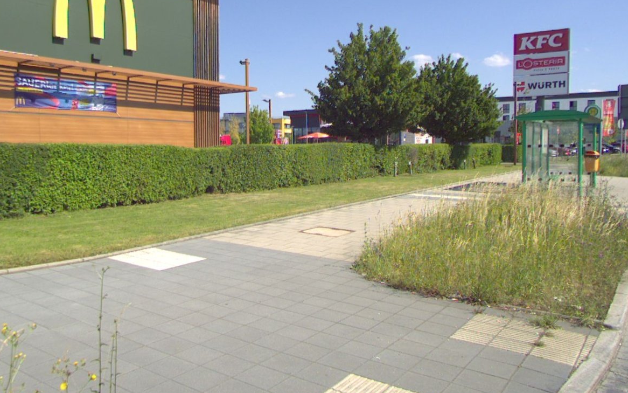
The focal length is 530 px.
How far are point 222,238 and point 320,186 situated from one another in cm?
975

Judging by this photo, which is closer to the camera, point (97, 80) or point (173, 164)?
point (173, 164)

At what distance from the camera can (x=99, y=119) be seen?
18.2 meters

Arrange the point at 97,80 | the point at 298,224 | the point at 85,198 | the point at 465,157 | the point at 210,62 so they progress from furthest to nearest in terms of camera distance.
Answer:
the point at 465,157 > the point at 210,62 > the point at 97,80 > the point at 85,198 > the point at 298,224

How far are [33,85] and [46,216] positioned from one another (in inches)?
310

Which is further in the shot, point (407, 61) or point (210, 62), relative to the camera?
point (407, 61)

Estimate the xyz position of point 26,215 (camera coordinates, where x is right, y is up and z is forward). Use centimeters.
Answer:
(-579, -40, 1014)

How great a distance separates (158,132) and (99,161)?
9.42 m

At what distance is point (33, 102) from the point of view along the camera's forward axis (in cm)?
1602

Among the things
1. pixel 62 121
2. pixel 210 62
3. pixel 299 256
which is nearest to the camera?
pixel 299 256

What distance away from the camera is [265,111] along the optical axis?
158 feet

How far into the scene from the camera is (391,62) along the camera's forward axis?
23.1 m

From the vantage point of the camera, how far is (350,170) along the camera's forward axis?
21.5m

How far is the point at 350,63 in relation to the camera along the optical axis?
23.7m

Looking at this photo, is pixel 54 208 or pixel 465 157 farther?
pixel 465 157

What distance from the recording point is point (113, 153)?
38.4 feet

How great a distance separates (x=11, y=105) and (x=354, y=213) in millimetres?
11168

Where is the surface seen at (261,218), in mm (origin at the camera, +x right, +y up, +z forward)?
(-1063, -419, 10721)

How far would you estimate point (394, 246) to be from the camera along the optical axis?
7.27 m

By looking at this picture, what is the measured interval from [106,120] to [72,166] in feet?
26.6

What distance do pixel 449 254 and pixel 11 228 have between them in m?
7.08

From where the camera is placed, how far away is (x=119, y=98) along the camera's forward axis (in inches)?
746

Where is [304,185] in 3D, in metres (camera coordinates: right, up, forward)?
(-0.36, 0.35, 18.22)
